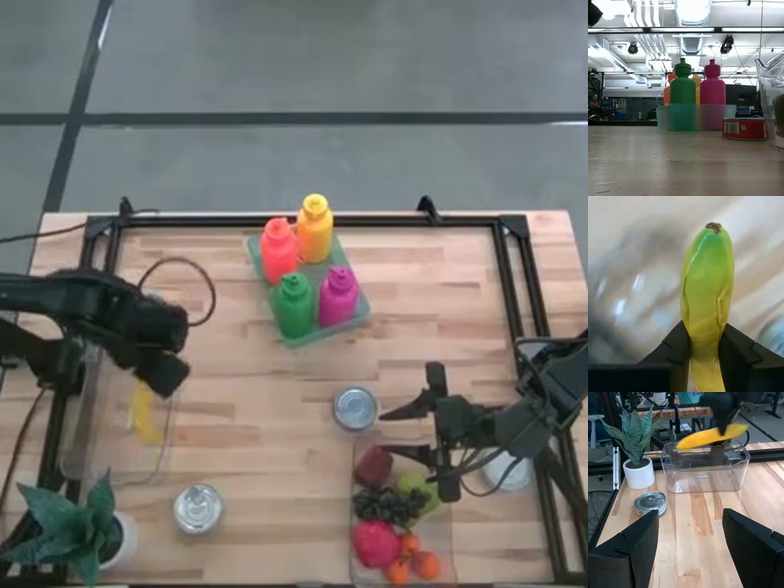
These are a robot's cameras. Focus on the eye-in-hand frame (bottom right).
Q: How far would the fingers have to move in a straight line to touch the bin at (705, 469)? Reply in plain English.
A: That's about 40cm.
